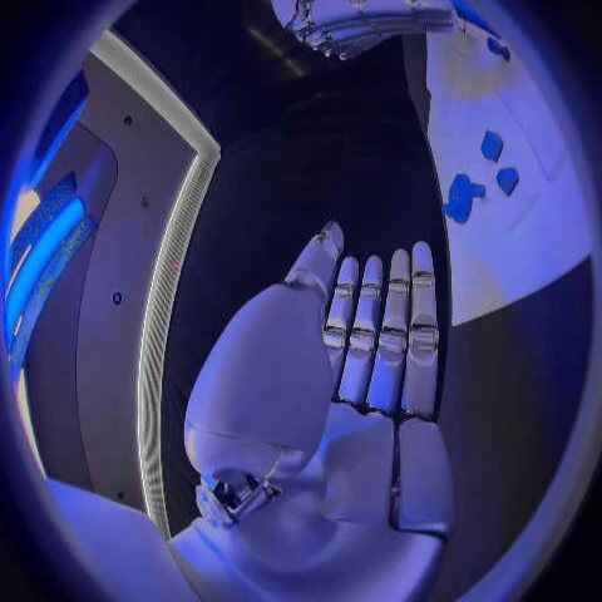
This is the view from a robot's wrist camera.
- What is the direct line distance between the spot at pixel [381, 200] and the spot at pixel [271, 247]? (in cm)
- 54.5 cm.
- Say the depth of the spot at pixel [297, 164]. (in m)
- 0.883 m.
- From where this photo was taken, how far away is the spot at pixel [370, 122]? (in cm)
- 75.6 cm.
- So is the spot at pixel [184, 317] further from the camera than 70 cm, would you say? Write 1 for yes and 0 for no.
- 1
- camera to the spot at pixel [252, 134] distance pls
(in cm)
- 120.5 cm.
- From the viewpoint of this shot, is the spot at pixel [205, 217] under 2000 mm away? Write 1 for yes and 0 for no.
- 1
